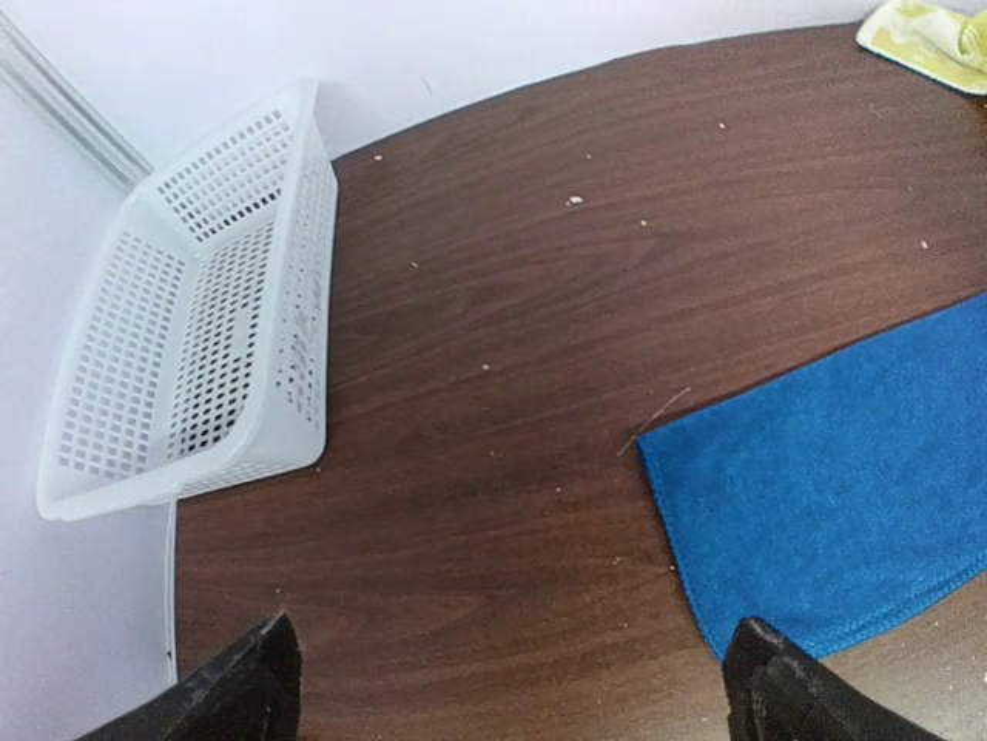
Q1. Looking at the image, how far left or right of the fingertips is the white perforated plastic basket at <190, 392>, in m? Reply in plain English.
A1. The side-to-side move that centers the gripper on the white perforated plastic basket at <190, 392> is 0.280 m to the left.

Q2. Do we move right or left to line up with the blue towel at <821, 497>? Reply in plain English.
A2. Relative to my fingers, the blue towel at <821, 497> is on my right.

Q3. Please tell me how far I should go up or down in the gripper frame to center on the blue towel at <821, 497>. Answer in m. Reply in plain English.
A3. For the arm to point straight at the blue towel at <821, 497>, its up/down shift in the end effector's frame is 0.059 m down.

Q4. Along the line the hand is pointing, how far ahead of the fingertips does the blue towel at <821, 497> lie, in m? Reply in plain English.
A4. The approach depth from the fingertips to the blue towel at <821, 497> is about 0.123 m.

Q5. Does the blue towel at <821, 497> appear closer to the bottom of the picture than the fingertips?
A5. No.

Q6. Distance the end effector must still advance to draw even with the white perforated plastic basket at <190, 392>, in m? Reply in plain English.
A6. To be level with the white perforated plastic basket at <190, 392>, the gripper must still advance 0.293 m.

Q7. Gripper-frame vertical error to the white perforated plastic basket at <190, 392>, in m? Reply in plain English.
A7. For the arm to point straight at the white perforated plastic basket at <190, 392>, its up/down shift in the tool frame is 0.082 m down.

